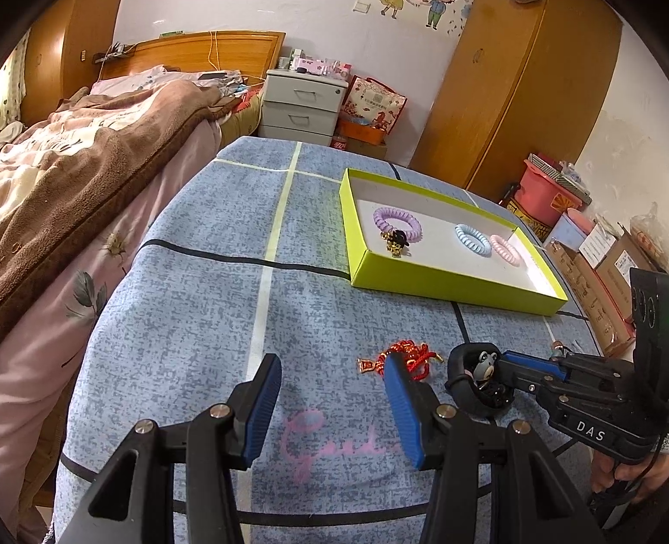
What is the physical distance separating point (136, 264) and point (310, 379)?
141mm

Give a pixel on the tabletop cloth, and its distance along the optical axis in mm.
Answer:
[197,236], 187 mm

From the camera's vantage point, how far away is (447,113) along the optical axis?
124.1 cm

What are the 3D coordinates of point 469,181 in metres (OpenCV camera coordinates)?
(0.603, -0.415, 1.037)

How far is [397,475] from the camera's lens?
0.105m

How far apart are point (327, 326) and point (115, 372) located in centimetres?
13.2

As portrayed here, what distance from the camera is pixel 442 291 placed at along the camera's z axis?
0.198 m

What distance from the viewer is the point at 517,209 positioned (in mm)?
967

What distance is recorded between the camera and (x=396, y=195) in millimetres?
299

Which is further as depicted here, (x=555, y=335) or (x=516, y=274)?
(x=516, y=274)

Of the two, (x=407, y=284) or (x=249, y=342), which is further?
(x=407, y=284)

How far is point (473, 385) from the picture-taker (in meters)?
0.136

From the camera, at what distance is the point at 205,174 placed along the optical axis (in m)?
0.258

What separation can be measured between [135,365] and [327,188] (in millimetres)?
258

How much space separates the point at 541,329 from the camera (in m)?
0.226

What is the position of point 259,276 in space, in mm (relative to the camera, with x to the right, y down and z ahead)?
(-51, 2, 176)

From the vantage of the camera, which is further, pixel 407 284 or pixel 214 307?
pixel 407 284

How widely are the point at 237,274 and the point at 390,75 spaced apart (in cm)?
177.5
